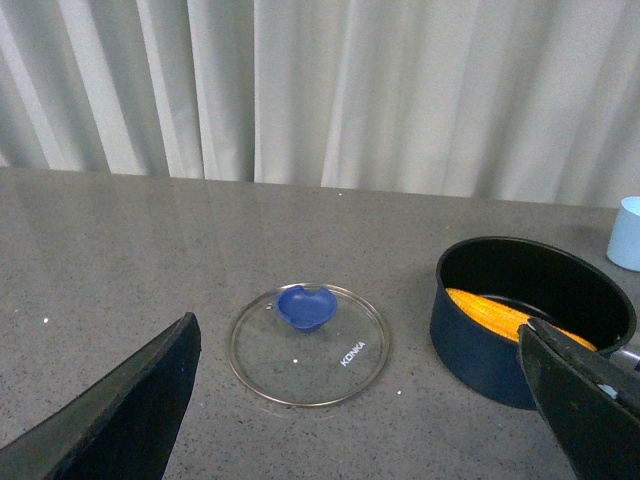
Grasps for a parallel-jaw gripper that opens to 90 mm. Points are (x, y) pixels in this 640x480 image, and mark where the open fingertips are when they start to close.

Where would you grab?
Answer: [[266, 328], [347, 326]]

